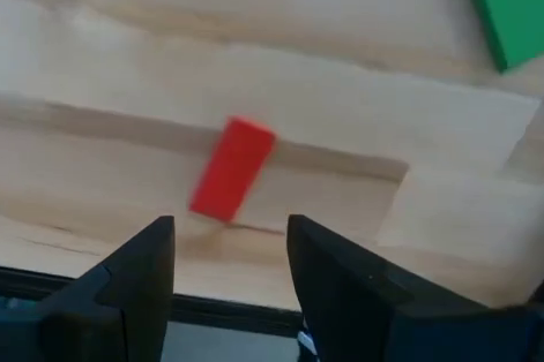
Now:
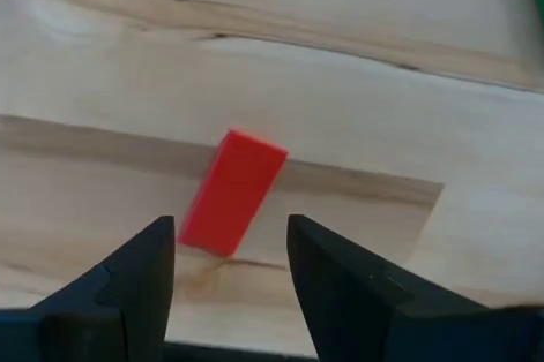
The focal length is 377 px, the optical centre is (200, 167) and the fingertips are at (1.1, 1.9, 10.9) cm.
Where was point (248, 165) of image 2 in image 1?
[246, 146]
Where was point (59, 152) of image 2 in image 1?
[94, 134]
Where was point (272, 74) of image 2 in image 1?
[265, 72]
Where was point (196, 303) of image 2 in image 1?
[204, 262]
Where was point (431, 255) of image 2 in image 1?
[401, 223]
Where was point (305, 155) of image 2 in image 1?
[294, 137]
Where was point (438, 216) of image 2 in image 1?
[405, 191]
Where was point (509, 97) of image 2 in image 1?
[461, 91]
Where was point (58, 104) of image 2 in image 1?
[94, 95]
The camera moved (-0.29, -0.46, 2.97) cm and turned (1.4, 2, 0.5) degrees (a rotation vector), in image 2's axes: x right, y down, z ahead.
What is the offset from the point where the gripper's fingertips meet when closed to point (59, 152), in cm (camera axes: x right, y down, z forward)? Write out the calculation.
In image 1: (94, 134)
Lens distortion: small
Corrected for the turn = (94, 134) rotated by (-1.4, -2, -0.5) degrees = (80, 144)
Parallax in x = 80 - 59 = 21 px
Pixels from centre = 80 - 200 = -120 px
Depth = (focal length * move right - pixels from centre * move ahead) / parallax = (377 * (-0.29) - (-120) * 2.97) / 21 = (-109.33 - (-356.4)) / 21 = 247.07 / 21 = 11.8 cm
Right of the camera = (x - centre x) * depth / focal length = (59 - 200) * 11.8 / 377 = -4.4 cm
Down from the camera = (y - centre y) * depth / focal length = (152 - 167) * 11.8 / 377 = -0.5 cm
Offset = (right, down, depth) - fingertips = (-4.4, -0.5, 11.8) - (1.1, 1.9, 10.9) = (-5.5, -2.4, 0.9) cm
Would the fingertips close on that exact spot? no
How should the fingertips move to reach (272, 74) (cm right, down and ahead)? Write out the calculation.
In image 1: (265, 72)
Lens distortion: small
Corrected for the turn = (265, 72) rotated by (-1.4, -2, -0.5) degrees = (250, 82)
Parallax in x = 250 - 272 = -22 px
Pixels from centre = 250 - 200 = 50 px
Depth = (focal length * move right - pixels from centre * move ahead) / parallax = (377 * (-0.29) - 50 * 2.97) / (-22) = (-109.33 - 148.5) / (-22) = -257.83 / (-22) = 11.7 cm
Right of the camera = (x - centre x) * depth / focal length = (272 - 200) * 11.7 / 377 = 2.2 cm
Down from the camera = (y - centre y) * depth / focal length = (74 - 167) * 11.7 / 377 = -2.9 cm
Offset = (right, down, depth) - fingertips = (2.2, -2.9, 11.7) - (1.1, 1.9, 10.9) = (1.1, -4.8, 0.8) cm
Would the fingertips close on that exact spot? no
